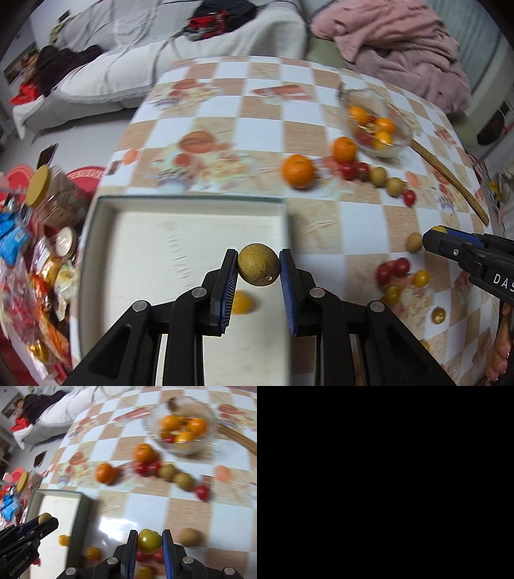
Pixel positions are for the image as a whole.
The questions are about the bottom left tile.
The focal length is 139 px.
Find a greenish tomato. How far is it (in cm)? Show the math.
Pixel: (149, 541)
Edges: (149, 529), (149, 555)
Apparent size = 555 - 529 = 26 px
Actual size ≈ 2.2 cm
Distance = focal length · actual size / apparent size = 139 · 2.2 / 26 = 11.8 cm
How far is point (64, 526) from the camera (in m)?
0.243
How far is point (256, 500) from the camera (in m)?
0.165
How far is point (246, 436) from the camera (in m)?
0.203
